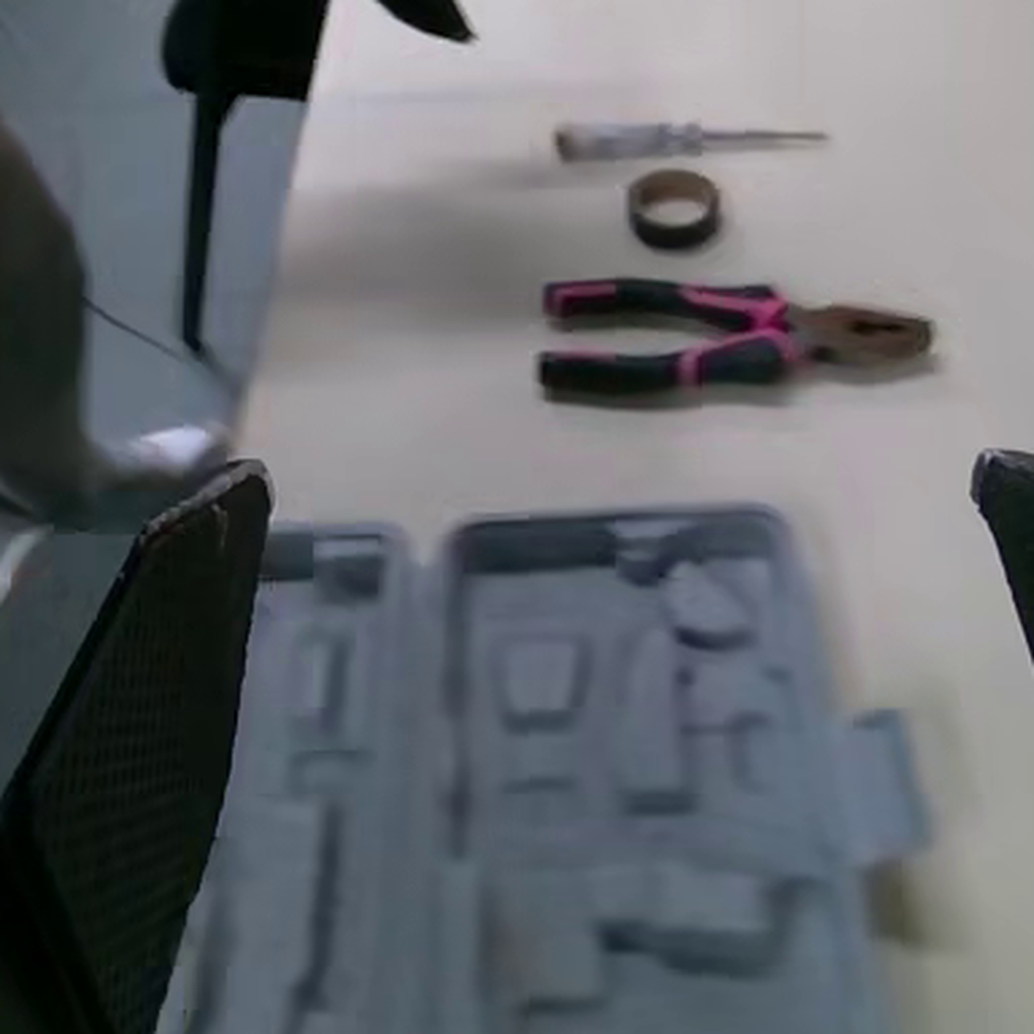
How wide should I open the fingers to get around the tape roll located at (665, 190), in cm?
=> 4.0 centimeters
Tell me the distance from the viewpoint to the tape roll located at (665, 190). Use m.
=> 0.480 meters
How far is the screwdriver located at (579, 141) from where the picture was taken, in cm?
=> 50.2 centimeters
